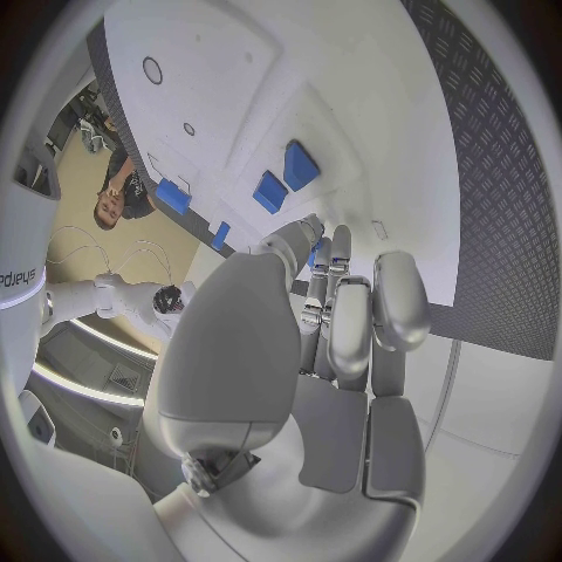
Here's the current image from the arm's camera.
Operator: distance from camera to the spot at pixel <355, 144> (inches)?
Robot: 2.7 in
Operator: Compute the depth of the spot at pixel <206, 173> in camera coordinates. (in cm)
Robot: 15.5 cm
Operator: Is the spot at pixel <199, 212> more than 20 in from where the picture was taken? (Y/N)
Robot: N
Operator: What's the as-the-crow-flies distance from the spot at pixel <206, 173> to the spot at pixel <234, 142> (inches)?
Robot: 3.3 in
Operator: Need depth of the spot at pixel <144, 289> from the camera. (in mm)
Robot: 312 mm
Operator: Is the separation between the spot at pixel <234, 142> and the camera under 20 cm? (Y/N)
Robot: Y
